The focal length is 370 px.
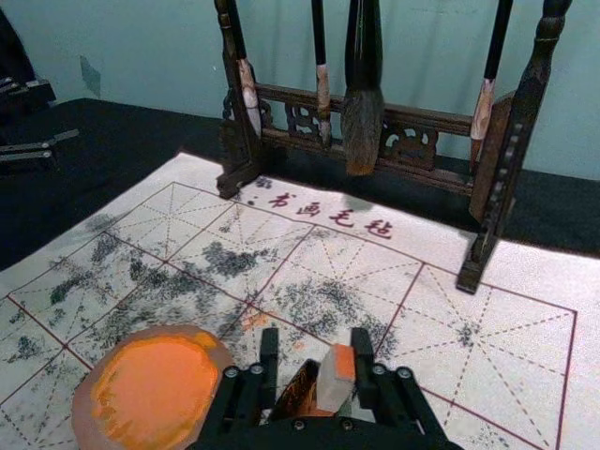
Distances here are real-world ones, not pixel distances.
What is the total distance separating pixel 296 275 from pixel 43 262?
25.0 cm

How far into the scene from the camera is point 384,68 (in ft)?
1.263

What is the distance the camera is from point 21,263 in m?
0.356

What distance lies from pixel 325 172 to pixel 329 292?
0.538 ft

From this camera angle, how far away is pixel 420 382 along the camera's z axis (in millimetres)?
218

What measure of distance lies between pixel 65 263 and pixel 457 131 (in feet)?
1.176

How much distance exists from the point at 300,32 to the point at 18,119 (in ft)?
1.928

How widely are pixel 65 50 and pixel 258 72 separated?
0.465m

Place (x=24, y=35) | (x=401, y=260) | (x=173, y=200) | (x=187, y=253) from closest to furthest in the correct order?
(x=401, y=260), (x=187, y=253), (x=173, y=200), (x=24, y=35)

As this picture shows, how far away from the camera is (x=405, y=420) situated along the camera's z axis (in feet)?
0.380

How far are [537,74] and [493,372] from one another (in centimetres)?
17.2

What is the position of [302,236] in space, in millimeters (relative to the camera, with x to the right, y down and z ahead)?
(4, 10, 329)

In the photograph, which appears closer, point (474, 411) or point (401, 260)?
point (474, 411)

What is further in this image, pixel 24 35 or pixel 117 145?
pixel 24 35

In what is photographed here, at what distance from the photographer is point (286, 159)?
1.436 feet

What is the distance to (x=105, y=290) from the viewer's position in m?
0.314

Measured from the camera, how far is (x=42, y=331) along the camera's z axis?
0.287 meters

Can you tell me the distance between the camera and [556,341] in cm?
22.5

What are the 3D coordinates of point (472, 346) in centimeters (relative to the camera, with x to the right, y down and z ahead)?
(11.0, 7.6, 23.1)

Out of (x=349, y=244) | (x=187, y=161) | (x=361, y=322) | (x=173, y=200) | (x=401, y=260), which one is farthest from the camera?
(x=187, y=161)

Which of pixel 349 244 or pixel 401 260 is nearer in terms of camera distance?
pixel 401 260

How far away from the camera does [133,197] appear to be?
0.422 metres

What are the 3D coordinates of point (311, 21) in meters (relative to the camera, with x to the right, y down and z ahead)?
(0.015, -0.223, 0.401)
